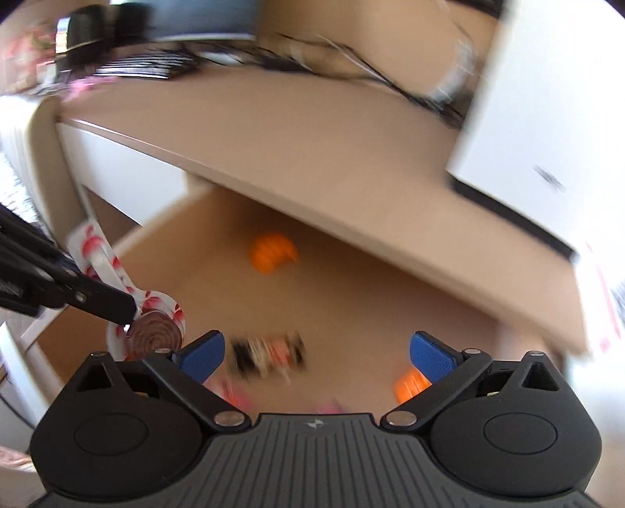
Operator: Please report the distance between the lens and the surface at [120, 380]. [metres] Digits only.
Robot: 0.061
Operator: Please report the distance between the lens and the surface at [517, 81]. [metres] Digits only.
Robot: 0.227
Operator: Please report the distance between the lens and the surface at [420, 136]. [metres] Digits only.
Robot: 0.428
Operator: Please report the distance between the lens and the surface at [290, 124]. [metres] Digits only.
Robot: 0.369
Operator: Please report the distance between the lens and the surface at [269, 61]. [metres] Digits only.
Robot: 0.649
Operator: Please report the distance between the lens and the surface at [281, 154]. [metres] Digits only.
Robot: 0.304
